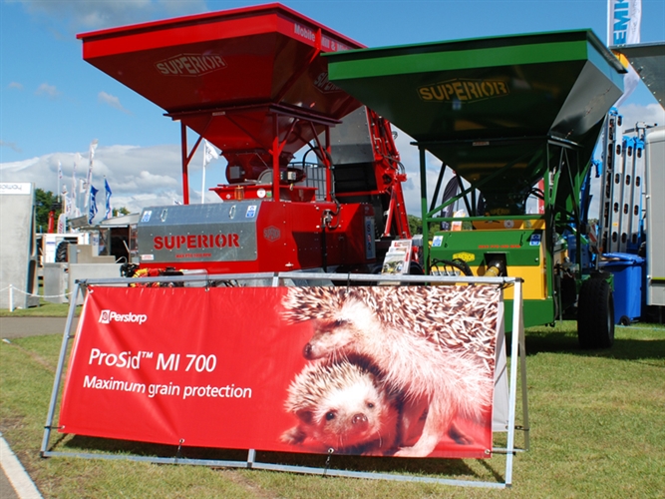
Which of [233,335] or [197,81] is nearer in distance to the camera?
[233,335]

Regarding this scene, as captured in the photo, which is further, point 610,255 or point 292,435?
point 610,255

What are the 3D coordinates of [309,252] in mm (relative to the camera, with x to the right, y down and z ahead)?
(-312, 48, 9562)

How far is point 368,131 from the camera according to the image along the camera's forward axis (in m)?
13.5

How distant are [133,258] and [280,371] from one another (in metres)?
5.35

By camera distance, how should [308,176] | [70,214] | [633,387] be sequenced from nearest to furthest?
[633,387] → [308,176] → [70,214]

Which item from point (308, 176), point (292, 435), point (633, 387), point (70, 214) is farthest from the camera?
point (70, 214)

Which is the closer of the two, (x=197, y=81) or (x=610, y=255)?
(x=197, y=81)

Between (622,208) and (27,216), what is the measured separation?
14.3 meters

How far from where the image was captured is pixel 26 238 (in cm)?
1814

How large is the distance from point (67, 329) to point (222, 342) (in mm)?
1342

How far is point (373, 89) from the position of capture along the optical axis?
8.03 metres

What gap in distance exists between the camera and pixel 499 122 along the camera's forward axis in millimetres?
8281

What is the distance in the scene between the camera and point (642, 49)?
24.8 ft

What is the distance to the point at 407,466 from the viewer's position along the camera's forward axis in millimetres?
4762

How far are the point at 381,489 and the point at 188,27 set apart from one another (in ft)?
20.2

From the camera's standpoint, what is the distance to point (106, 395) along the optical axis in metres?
5.26

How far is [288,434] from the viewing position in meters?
4.68

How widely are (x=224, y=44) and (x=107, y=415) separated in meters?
4.84

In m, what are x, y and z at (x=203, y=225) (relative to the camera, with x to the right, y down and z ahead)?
(-1.58, -0.30, 8.65)

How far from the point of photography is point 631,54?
7.64m

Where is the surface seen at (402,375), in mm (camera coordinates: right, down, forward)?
(454, 820, 4562)

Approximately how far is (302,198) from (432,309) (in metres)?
5.62
